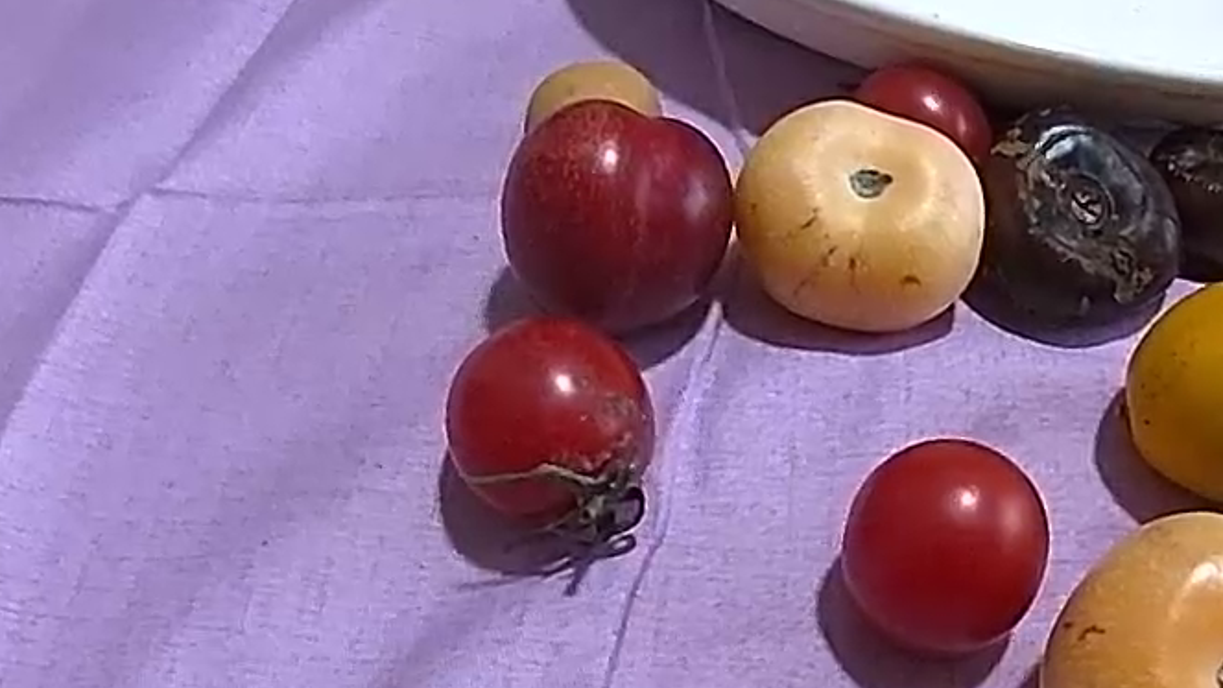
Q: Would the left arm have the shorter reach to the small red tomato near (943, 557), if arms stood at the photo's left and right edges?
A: no
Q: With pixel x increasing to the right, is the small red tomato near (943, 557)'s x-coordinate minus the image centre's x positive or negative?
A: positive
